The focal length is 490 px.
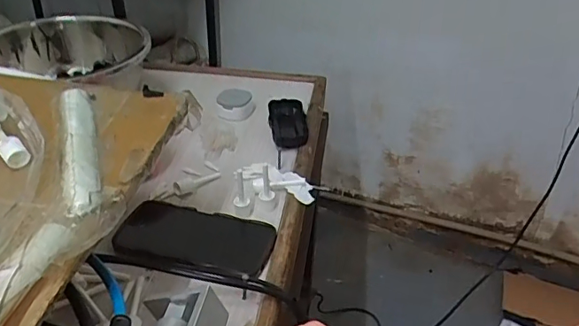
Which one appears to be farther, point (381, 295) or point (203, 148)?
point (381, 295)

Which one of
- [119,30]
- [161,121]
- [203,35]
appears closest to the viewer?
[161,121]

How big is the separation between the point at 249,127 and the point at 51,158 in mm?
368

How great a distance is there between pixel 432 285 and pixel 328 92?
0.66m

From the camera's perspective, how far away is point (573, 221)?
53.87 inches

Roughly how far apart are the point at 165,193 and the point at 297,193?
168 mm

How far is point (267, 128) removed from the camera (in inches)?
28.87

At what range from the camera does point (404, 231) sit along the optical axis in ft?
5.65

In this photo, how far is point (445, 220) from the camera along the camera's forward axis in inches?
62.89

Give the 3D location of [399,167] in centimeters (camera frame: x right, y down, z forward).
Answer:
(36.4, 1.6, 163.0)

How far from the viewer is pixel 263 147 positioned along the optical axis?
704 mm

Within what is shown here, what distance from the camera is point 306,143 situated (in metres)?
0.72

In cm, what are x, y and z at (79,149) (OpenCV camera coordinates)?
(-17.1, -1.1, 40.2)

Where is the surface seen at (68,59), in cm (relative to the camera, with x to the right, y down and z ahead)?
(-34.8, -16.3, 78.0)

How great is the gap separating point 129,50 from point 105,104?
32.1cm

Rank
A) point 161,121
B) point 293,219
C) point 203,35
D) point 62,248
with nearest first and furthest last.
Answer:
point 62,248 < point 161,121 < point 293,219 < point 203,35

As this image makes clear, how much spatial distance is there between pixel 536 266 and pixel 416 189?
41.8 cm

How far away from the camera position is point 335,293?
56.00 inches

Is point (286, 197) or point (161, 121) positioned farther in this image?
point (286, 197)

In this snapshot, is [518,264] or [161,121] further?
[518,264]

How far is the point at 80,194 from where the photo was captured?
0.36m

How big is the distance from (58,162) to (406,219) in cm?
142.7

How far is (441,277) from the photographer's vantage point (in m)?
1.44
